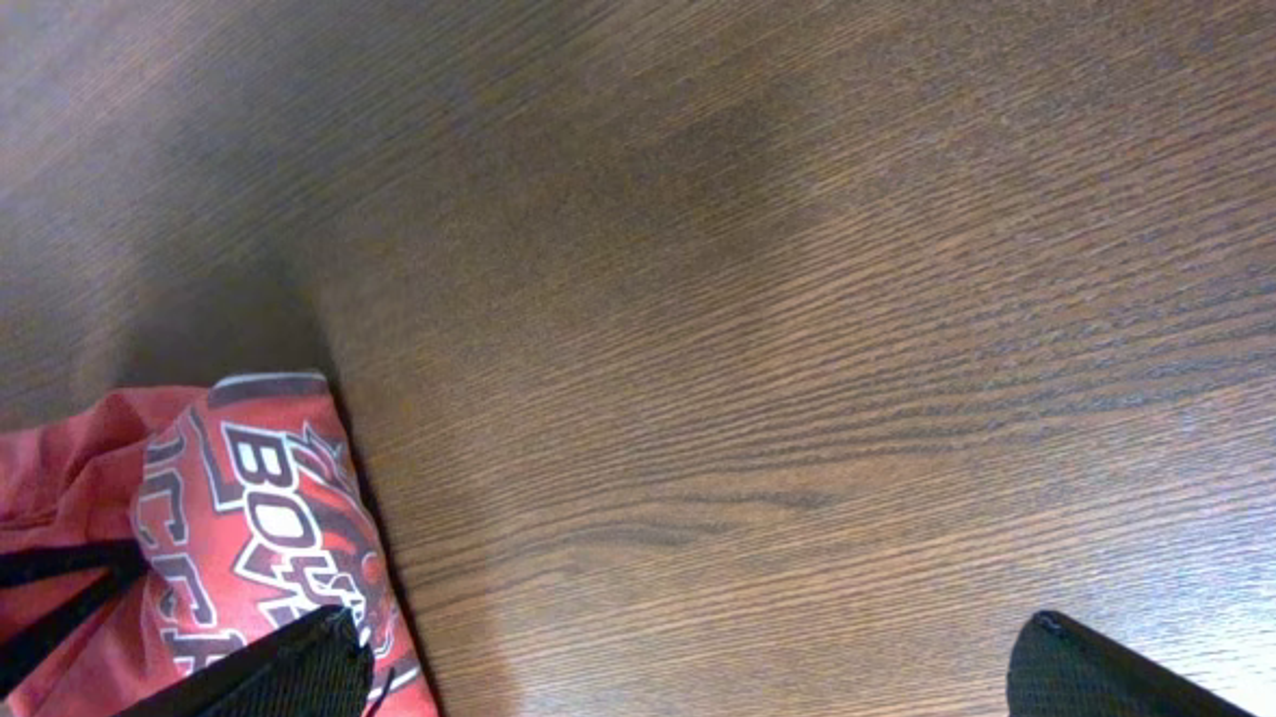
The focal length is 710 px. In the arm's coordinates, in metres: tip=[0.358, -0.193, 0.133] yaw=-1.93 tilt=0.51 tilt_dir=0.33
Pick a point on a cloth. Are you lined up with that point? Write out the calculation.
Cloth: pixel (204, 473)
Going straight down, the gripper lands at: (835, 479)
Error right in the image: about -0.225 m
Error up in the image: about -0.006 m
Image right, in the arm's axes = (cos(yaw), sin(yaw)) = (cos(-1.93), sin(-1.93)) = (-0.352, -0.936)
Image up, in the arm's axes = (-sin(yaw), cos(yaw)) = (0.936, -0.352)
Move = error right * image right + error up * image up = -0.225 * (-0.352, -0.936) + (-0.006) * (0.936, -0.352) = (0.074, 0.213) m
Goal = tip + move = (0.358, -0.193) + (0.074, 0.213) = (0.432, 0.020) m
Distance to move = sqrt(0.074^2 + 0.213^2) = 0.225 m
Lined up (within 0.02 m)? 0.225 >= 0.02, so no
